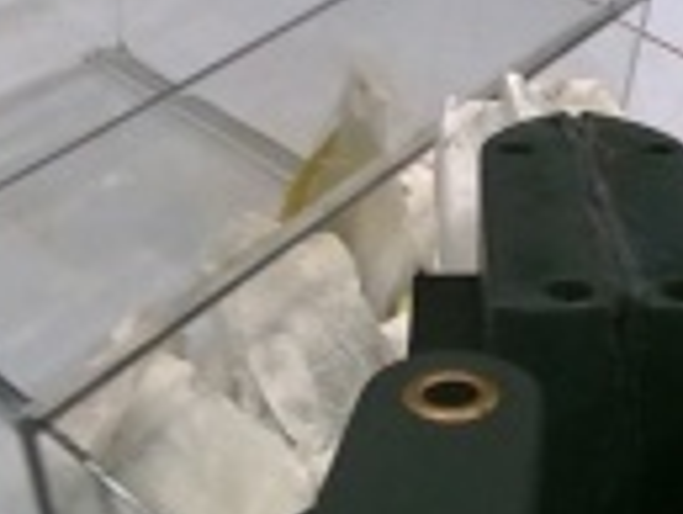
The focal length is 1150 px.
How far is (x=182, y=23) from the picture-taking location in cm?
36.3

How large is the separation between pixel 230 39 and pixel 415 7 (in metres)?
0.116

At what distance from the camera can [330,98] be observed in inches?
9.37

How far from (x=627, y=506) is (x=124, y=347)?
0.314ft

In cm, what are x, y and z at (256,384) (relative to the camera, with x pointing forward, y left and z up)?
(21.3, 1.5, -2.2)

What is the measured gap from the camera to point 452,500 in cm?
6.3

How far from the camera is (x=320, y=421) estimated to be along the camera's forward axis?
0.211 metres

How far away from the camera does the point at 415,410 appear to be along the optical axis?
0.234 ft

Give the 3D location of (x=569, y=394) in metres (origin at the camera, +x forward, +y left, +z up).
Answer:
(0.082, -0.016, -0.010)

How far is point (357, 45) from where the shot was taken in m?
0.237

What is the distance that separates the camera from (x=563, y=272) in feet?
0.283

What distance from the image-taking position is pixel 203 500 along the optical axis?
0.202 meters

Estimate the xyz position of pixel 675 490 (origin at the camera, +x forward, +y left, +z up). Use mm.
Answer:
(83, -24, -17)

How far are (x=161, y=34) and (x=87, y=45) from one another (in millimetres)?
30

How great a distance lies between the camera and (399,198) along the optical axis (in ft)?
0.760
